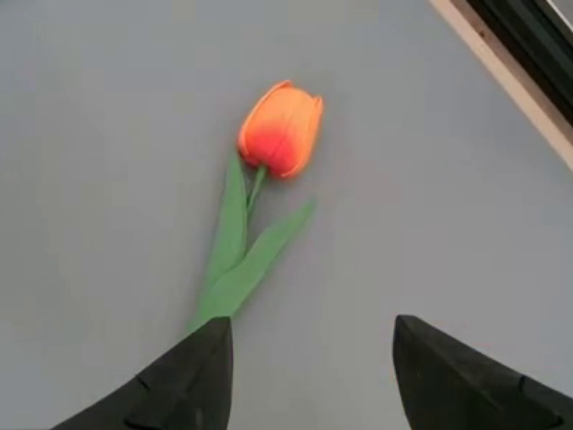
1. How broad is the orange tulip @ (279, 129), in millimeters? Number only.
33
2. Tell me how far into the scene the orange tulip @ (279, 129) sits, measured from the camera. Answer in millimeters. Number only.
212
